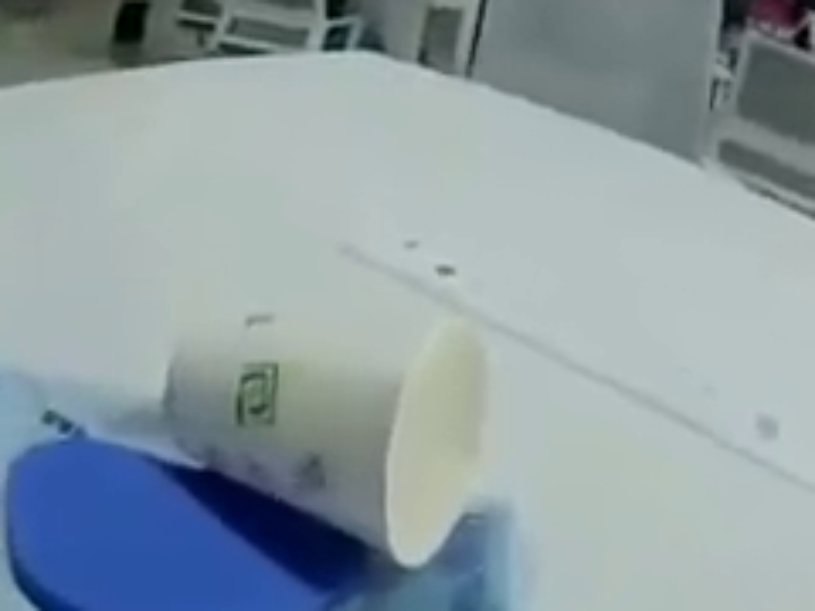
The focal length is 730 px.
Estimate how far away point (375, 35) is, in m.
3.43
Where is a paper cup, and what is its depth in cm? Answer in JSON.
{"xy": [341, 415], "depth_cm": 18.0}
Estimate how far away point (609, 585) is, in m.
0.23
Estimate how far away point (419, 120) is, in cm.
70.9
